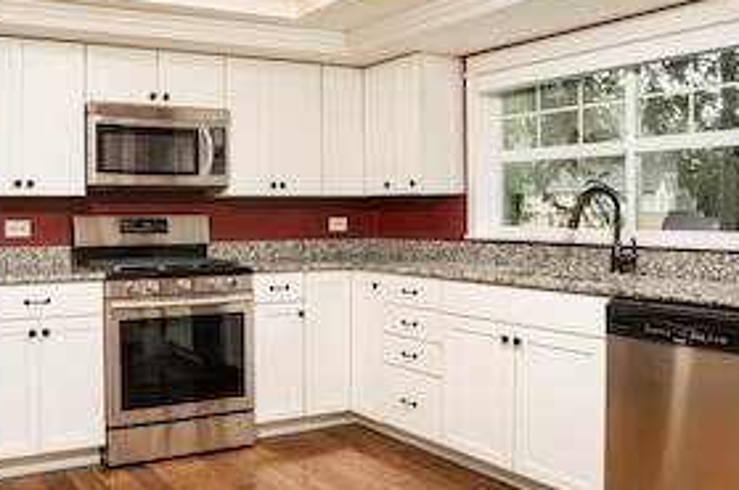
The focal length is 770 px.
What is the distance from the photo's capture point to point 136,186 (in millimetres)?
4092

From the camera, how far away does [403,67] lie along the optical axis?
455cm

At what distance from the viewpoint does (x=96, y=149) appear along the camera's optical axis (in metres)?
3.86

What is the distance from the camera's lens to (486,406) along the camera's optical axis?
3684 millimetres

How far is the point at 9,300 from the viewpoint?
345 cm

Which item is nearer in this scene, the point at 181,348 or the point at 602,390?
the point at 602,390

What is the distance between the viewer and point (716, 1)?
136 inches

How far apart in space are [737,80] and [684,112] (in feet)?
0.85

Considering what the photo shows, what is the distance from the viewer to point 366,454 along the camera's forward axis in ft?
13.4

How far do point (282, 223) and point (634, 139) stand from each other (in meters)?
2.10

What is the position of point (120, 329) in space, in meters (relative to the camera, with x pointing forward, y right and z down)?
(3.73, -1.26, 0.42)

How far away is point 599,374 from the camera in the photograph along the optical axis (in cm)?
321

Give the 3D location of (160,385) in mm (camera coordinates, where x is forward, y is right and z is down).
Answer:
(3850, -1086, 719)

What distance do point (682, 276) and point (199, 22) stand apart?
2.61 meters

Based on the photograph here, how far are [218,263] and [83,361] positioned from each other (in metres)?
0.89

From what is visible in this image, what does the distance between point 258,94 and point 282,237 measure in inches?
36.6

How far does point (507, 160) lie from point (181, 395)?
7.40 ft

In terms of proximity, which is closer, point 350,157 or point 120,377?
point 120,377

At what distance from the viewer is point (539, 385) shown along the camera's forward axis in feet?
11.4

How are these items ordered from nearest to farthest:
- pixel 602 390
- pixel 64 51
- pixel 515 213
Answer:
pixel 602 390 < pixel 64 51 < pixel 515 213

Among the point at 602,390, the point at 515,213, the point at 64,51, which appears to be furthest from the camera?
the point at 515,213

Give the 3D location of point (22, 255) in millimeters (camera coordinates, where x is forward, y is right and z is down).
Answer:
(3936, -1883, 57)

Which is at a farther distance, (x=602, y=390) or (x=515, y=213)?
(x=515, y=213)
